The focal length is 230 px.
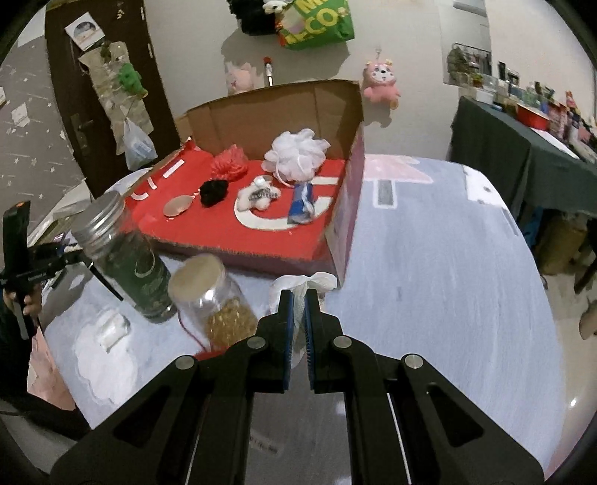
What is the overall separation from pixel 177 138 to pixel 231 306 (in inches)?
68.98

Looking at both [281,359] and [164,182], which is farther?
[164,182]

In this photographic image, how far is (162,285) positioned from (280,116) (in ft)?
1.037

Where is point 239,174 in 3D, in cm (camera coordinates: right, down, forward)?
(-9.6, -10.8, 37.1)

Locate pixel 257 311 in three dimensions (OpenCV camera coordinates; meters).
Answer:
(-0.033, 0.063, 0.189)

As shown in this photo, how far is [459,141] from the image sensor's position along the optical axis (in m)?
0.860

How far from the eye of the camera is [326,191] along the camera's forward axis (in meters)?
0.308

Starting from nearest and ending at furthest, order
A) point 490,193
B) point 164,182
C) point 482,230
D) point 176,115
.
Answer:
point 482,230
point 490,193
point 164,182
point 176,115

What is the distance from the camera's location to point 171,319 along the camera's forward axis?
0.194 meters

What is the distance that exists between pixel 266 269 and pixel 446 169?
326mm

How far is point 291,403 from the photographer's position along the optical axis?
127 mm

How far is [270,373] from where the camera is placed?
66mm

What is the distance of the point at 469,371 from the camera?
11.2 centimetres

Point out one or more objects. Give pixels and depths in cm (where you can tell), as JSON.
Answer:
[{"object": "small white plush", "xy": [258, 196], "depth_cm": 29.5}, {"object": "white mesh puff", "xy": [297, 153]}, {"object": "black scrunchie", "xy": [213, 192], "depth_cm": 31.1}, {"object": "dark green jar", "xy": [127, 257], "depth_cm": 14.8}, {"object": "thin white cloth", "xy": [299, 285]}, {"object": "blue tube", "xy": [302, 203], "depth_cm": 25.9}]

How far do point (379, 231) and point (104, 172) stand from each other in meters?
1.412

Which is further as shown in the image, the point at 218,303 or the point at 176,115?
the point at 176,115

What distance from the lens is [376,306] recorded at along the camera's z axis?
17.4 cm

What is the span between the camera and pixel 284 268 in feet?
0.621
